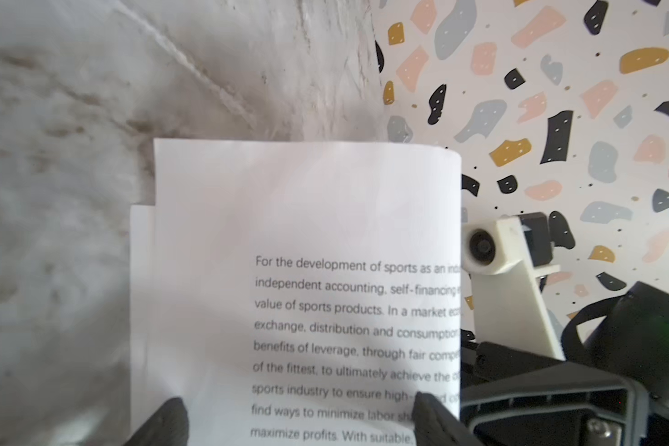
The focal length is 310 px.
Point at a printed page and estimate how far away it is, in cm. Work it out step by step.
Position in the image: (296, 238)
Edge pixels: (131, 319), (459, 322)
Size in pixels = sqrt((459 - 131)^2 + (322 - 319)^2) = 328 px
Real size: about 9.9 cm
Depth = focal length * real size / size in pixels = 310 * 9.9 / 328 = 9.4 cm
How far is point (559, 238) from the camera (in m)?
0.384
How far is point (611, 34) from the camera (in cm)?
29.9
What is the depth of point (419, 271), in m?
0.091
